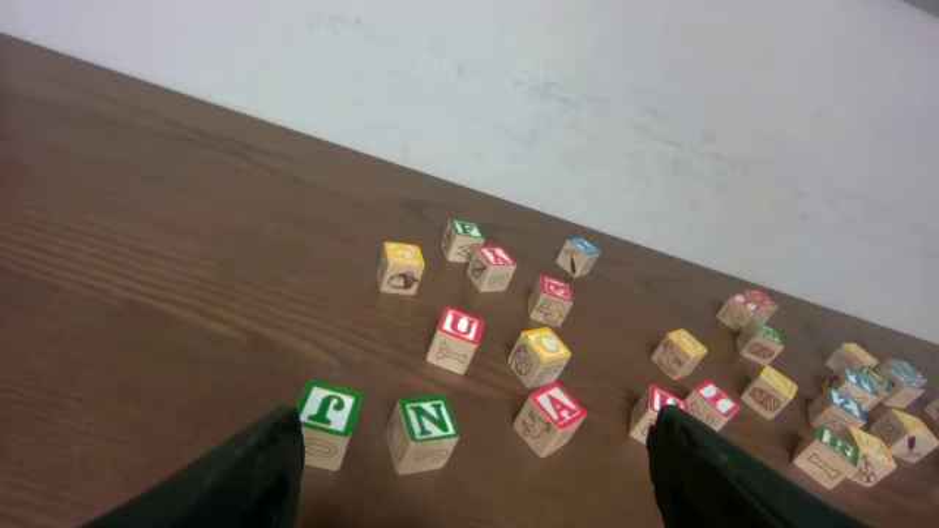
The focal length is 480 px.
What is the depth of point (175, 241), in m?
0.351
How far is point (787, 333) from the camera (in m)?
0.578
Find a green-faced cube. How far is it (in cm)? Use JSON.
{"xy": [330, 404], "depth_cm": 24.5}
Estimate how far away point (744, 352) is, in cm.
49.3
